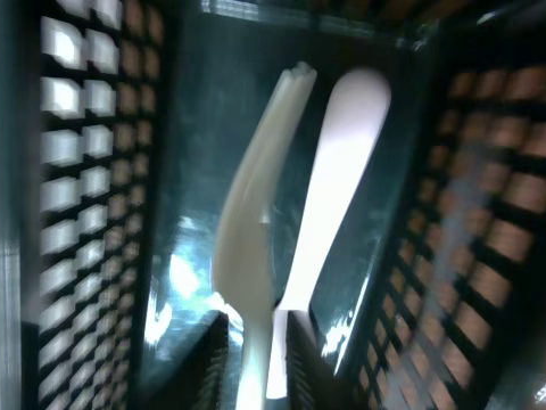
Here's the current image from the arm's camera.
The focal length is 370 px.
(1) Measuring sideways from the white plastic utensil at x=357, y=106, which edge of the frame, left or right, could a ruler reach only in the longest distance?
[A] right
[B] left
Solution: B
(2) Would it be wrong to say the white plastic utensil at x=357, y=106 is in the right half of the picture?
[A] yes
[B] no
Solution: B
